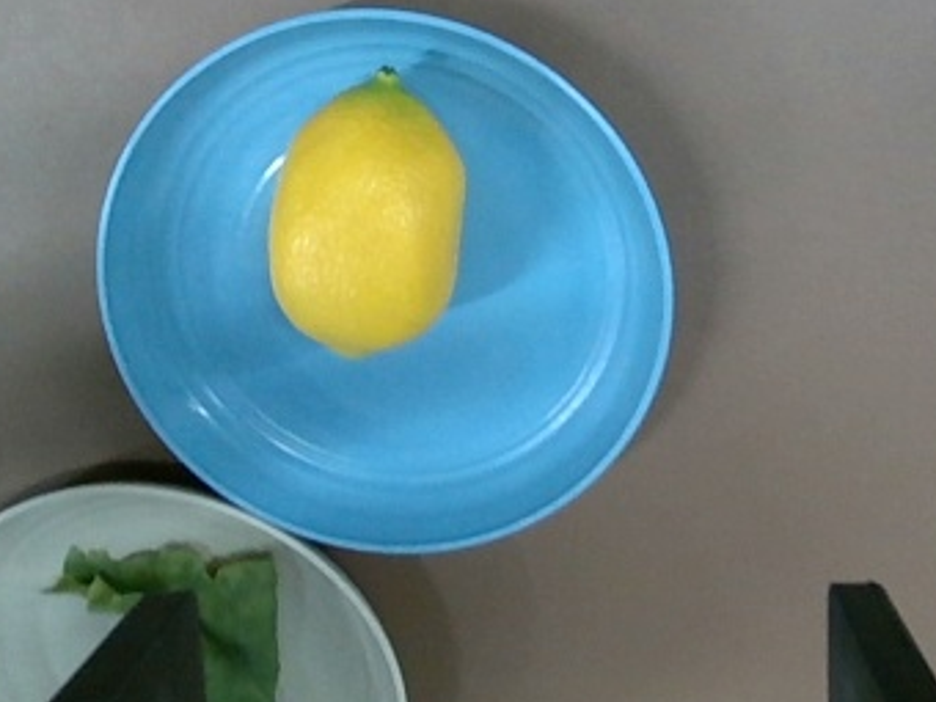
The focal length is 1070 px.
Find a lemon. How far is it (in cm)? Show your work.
Location: (370, 196)
Edge pixels: (353, 357), (380, 69)
Size in pixels = √((380 − 353)² + (357 − 69)²) = 289 px
Actual size ≈ 9.1 cm
Distance from the camera = focal length × actual size ÷ size in pixels = 1070 × 9.1 ÷ 289 = 33.7 cm
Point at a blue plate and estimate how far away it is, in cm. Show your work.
Location: (450, 441)
Edge pixels: (100, 280), (673, 280)
Size in pixels = 673 − 100 = 573 px
Actual size ≈ 19.3 cm
Distance from the camera = focal length × actual size ÷ size in pixels = 1070 × 19.3 ÷ 573 = 36.0 cm
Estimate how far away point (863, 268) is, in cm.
37.4
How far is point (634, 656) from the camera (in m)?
0.42
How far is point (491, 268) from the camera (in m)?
0.37
